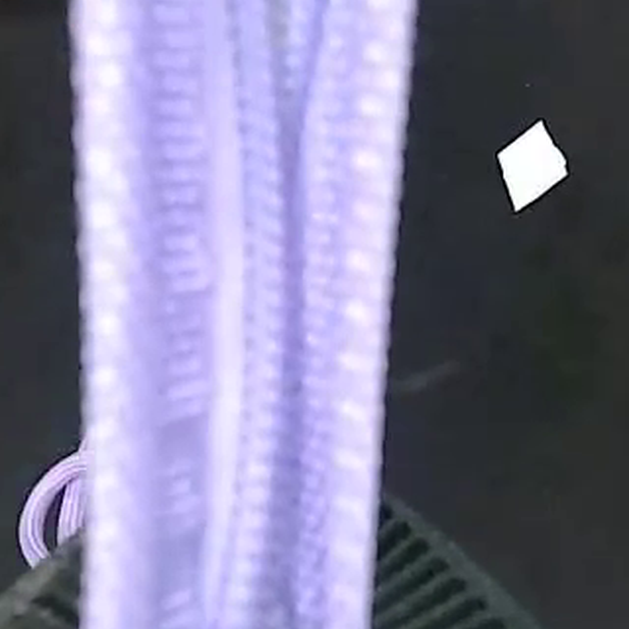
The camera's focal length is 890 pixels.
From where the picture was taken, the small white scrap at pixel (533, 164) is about 12 inches away.
